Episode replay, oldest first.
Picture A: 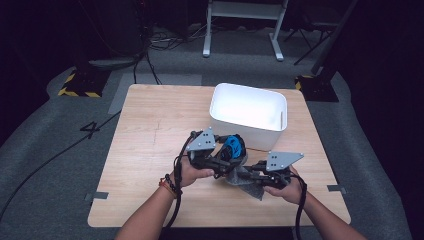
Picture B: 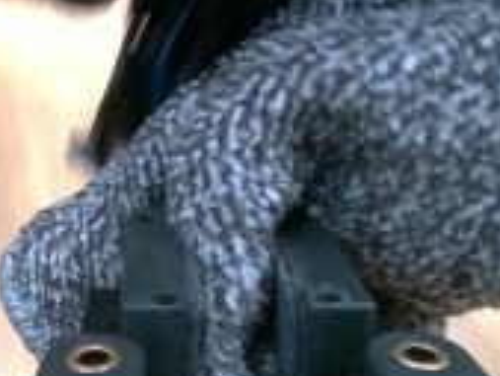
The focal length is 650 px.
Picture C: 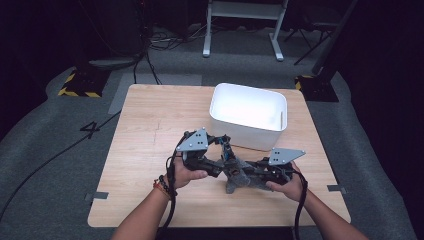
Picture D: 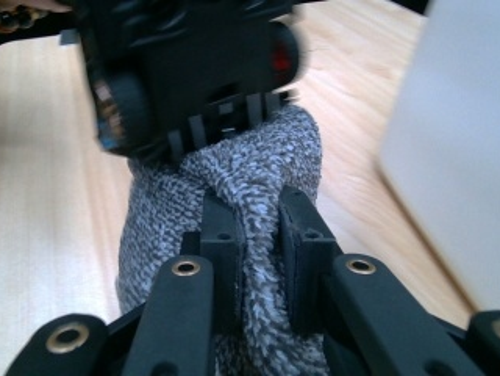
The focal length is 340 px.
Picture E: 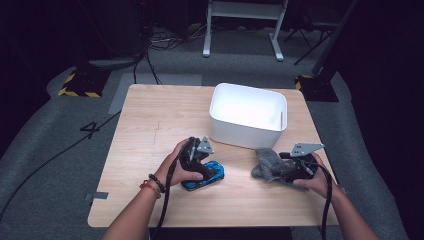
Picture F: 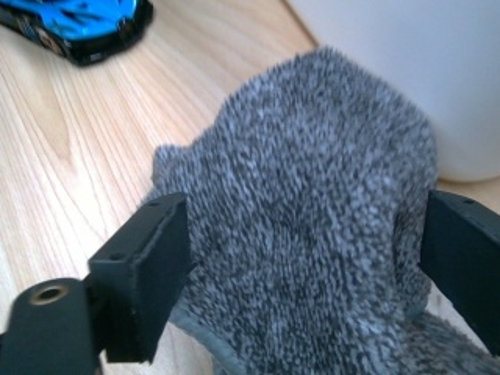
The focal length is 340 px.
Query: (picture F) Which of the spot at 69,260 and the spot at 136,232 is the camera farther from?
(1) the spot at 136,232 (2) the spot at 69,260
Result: 2
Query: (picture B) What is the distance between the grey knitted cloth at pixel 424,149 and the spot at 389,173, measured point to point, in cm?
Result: 0.6 cm.
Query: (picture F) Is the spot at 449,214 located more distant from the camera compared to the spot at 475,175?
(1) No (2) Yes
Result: 1
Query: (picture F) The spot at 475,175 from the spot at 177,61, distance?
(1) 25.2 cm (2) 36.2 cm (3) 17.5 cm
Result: 3
